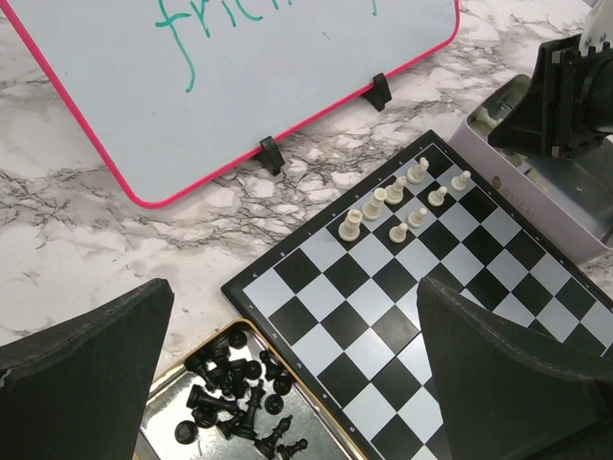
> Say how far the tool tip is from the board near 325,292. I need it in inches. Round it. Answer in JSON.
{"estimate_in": 9}
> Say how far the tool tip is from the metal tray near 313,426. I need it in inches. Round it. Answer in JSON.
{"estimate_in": 9}
